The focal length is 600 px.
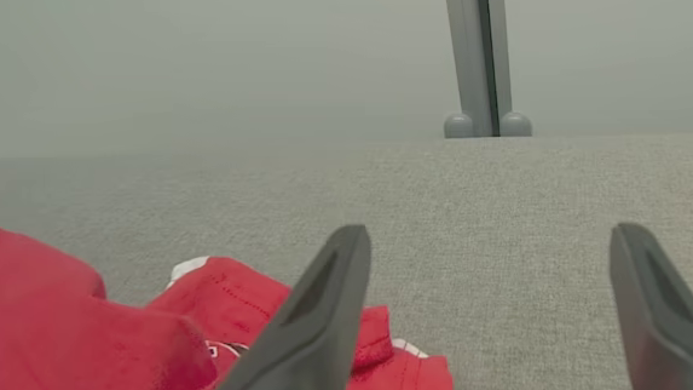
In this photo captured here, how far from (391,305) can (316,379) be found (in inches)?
7.82

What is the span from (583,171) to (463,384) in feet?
0.603

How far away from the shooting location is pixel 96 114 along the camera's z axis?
0.945 meters

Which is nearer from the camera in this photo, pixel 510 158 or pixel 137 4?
pixel 510 158

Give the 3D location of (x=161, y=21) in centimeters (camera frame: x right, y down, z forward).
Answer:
(-23.0, -22.2, 82.5)

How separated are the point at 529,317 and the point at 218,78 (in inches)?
26.61

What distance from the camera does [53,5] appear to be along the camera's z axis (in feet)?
2.836

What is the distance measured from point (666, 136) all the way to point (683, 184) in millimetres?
70

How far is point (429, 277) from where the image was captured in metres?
0.290

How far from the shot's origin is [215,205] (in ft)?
1.318

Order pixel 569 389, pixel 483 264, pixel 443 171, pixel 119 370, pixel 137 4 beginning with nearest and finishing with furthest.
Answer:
pixel 119 370 → pixel 569 389 → pixel 483 264 → pixel 443 171 → pixel 137 4

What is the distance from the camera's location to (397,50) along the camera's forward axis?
740mm

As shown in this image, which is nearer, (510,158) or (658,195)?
(658,195)

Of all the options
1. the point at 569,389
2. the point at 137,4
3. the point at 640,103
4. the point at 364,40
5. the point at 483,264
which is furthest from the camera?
the point at 137,4

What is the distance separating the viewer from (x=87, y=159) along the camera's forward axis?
538mm

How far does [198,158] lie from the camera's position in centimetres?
49.1

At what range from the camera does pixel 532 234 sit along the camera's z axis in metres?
0.302

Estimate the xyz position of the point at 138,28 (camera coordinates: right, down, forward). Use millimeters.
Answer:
(-263, -216, 843)

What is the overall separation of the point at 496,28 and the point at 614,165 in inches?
14.83

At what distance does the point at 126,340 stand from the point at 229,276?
11.7 cm

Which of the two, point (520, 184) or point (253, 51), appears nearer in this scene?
point (520, 184)

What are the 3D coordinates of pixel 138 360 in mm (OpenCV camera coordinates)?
(-53, 44, 173)

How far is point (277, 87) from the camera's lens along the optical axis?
822mm
